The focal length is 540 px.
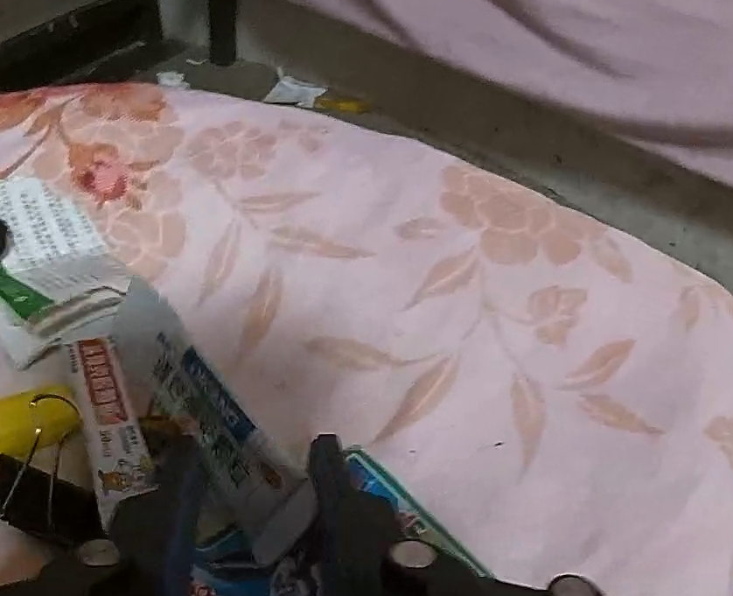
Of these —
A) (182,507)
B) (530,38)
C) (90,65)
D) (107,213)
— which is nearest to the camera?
(182,507)

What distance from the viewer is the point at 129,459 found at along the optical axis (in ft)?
0.36

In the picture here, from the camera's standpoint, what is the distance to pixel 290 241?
0.18m

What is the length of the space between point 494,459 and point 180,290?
107mm

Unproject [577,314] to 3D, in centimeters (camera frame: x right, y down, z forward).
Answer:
(7.0, 0.5, 16.6)

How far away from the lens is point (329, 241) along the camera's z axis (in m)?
0.18

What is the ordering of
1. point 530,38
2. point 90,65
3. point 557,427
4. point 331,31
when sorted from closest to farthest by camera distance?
point 557,427
point 530,38
point 331,31
point 90,65

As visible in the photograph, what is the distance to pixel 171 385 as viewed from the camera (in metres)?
0.13

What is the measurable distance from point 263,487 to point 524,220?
13.0cm

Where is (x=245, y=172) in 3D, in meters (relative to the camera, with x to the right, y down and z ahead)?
(-0.044, -0.046, 0.191)

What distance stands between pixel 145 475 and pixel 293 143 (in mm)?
141

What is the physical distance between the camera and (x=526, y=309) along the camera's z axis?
0.546ft

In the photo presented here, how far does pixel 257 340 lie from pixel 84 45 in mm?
1340

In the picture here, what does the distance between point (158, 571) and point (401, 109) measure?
114.7cm

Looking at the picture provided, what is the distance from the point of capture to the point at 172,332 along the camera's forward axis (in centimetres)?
13.4

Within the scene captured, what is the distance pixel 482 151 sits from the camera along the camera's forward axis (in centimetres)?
108.2

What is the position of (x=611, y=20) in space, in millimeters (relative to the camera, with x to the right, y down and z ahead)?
(404, -419, 695)

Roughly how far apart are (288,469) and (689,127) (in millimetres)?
872

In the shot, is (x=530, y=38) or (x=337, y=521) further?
(x=530, y=38)

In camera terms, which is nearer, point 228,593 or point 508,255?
point 228,593

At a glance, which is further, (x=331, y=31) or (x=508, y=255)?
(x=331, y=31)

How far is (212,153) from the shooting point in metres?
0.20

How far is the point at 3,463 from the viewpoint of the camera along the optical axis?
95 millimetres
